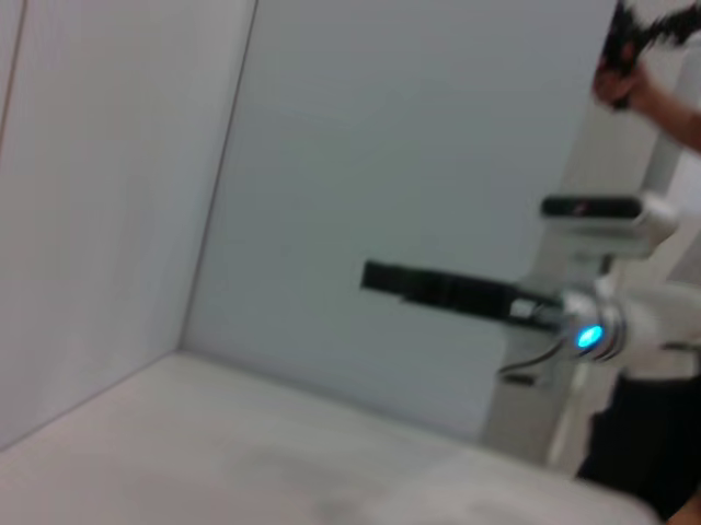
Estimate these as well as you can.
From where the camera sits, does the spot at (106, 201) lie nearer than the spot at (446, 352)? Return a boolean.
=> True
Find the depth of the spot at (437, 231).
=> Approx. 30.2 inches
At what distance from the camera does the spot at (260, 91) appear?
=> Approx. 30.4 inches
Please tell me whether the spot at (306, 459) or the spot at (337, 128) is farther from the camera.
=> The spot at (337, 128)
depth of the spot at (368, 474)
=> Approx. 26.2 inches
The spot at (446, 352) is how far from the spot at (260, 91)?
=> Approx. 14.7 inches
